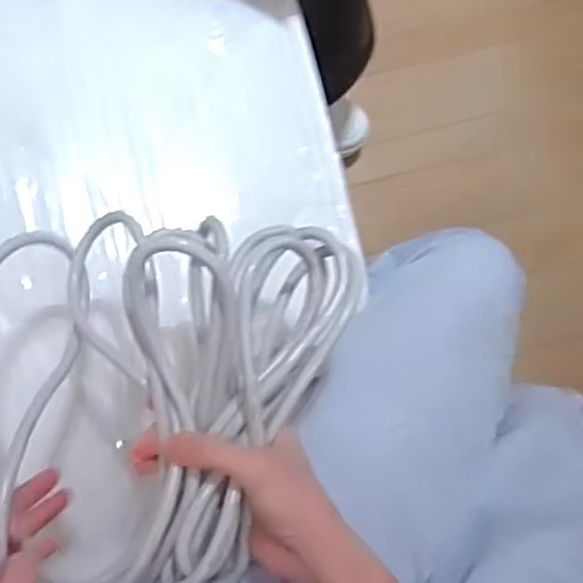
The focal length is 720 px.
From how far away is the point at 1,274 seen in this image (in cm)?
47.7

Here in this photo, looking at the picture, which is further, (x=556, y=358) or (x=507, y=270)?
(x=556, y=358)

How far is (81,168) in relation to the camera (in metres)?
0.508

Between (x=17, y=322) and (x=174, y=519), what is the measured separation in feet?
0.630

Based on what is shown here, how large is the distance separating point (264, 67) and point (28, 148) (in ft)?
0.611

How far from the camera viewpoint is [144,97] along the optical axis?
0.532 meters

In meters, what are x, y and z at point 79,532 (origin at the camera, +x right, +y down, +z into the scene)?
(-0.145, 0.165, 0.466)

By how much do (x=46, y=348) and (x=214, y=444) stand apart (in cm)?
17.6

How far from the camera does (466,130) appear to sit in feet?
5.295

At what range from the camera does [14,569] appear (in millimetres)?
329

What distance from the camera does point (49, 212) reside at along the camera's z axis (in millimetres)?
497

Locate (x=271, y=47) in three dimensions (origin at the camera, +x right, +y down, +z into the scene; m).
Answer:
(-0.020, -0.182, 0.572)

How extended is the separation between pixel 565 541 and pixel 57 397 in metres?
0.366

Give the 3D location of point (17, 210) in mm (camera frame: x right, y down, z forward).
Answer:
(-196, -57, 497)

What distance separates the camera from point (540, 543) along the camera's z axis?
1.669ft

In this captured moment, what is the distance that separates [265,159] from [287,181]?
2.3 cm

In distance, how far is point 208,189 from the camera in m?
0.532

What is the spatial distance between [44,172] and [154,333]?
191 mm

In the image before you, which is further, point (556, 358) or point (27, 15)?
point (556, 358)

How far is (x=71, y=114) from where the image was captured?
514mm
